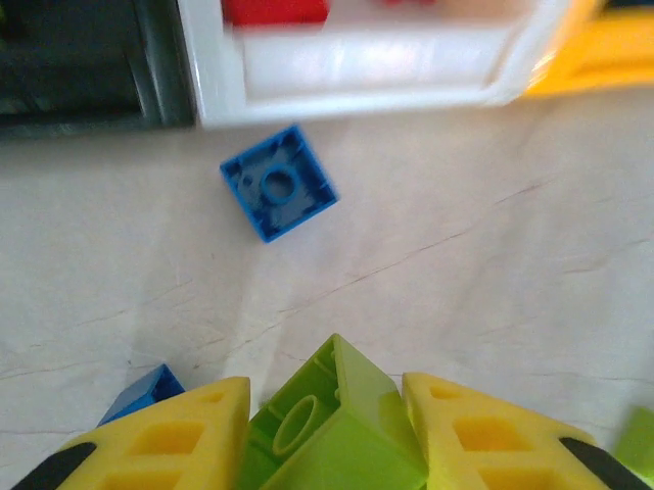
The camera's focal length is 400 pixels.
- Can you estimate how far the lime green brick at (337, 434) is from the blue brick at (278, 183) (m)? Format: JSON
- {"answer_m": 0.095}
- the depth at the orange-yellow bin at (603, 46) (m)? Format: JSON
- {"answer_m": 0.148}
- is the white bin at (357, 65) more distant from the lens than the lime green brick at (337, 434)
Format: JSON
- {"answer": true}
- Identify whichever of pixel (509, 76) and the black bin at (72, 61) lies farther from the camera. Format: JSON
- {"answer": "pixel (509, 76)"}
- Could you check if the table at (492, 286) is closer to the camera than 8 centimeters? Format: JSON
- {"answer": false}
